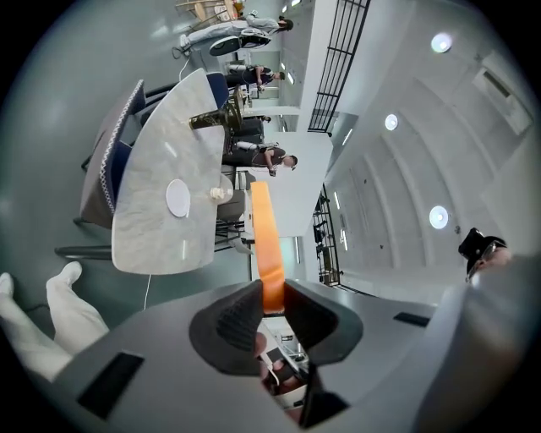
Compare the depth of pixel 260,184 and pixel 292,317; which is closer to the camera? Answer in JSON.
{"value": "pixel 292,317"}
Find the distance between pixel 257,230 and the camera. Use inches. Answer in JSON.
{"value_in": 4.6}
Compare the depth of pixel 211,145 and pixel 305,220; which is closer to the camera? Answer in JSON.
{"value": "pixel 211,145"}
